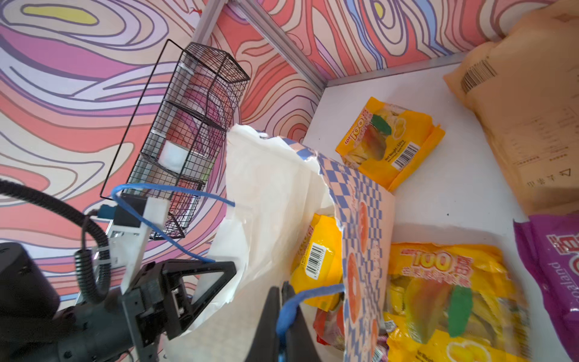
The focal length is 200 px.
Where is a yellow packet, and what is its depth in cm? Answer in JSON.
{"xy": [393, 136], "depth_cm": 36.7}
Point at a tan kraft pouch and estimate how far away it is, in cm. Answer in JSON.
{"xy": [515, 79], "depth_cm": 28.9}
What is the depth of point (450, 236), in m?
0.31
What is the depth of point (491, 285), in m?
0.22
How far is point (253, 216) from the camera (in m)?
0.25
